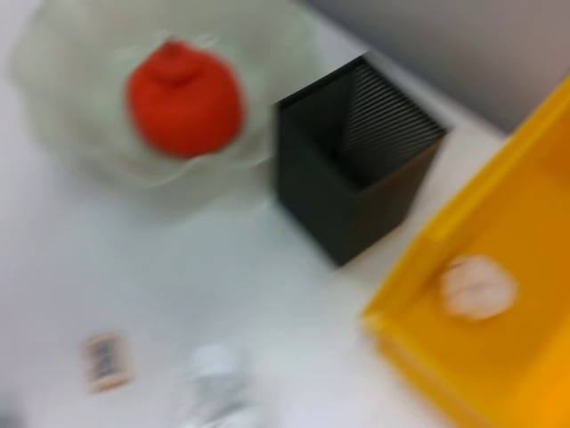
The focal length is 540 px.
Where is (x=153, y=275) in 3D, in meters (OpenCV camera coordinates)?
(-0.093, 0.041, 0.366)

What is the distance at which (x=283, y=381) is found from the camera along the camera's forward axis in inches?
13.28

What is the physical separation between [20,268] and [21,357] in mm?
61

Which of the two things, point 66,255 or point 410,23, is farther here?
point 410,23

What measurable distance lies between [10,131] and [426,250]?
0.33 metres

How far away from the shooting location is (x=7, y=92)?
0.43 metres

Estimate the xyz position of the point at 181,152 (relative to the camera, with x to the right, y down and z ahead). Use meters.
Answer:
(-0.078, -0.045, 0.385)

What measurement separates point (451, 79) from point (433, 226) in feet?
0.83

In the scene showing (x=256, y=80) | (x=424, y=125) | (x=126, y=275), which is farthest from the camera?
(x=256, y=80)

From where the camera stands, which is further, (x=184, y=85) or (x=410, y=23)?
(x=410, y=23)

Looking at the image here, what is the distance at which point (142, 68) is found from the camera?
14.67 inches

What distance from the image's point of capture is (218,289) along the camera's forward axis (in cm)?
36.4

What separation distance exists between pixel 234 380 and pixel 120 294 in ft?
0.33

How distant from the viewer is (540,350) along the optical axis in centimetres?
35.5

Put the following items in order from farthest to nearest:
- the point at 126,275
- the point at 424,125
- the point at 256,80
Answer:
the point at 256,80, the point at 126,275, the point at 424,125

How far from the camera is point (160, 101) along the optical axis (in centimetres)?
37.0

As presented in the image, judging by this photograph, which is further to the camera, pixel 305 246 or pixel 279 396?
pixel 305 246

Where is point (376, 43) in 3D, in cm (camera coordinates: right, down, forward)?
(7.9, -15.9, 50.2)

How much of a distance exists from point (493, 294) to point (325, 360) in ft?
0.38

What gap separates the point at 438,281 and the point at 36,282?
26.9 centimetres

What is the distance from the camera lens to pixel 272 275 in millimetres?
370

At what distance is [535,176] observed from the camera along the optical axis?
418 mm

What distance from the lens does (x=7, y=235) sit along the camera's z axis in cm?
37.6
